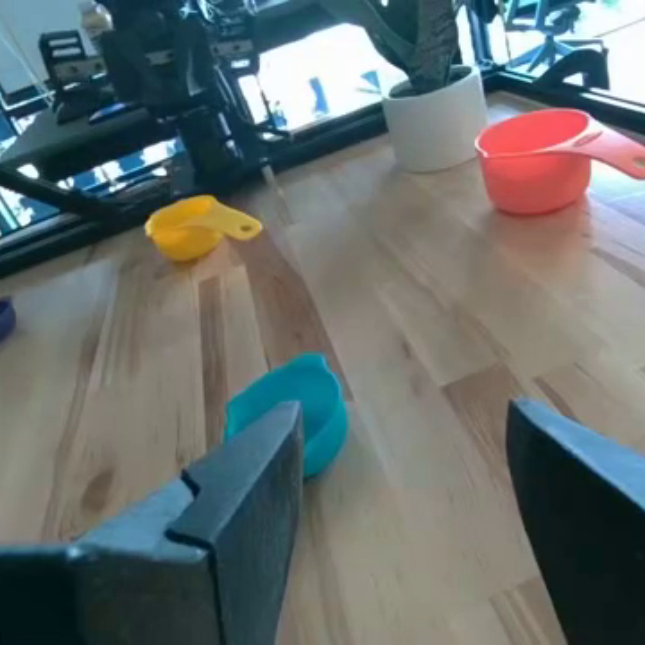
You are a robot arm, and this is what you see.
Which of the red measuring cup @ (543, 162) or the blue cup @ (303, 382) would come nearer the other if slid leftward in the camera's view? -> the red measuring cup
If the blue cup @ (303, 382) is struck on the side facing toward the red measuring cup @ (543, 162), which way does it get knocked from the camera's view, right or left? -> left
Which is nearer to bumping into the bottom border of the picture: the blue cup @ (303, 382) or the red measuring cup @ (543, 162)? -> the blue cup
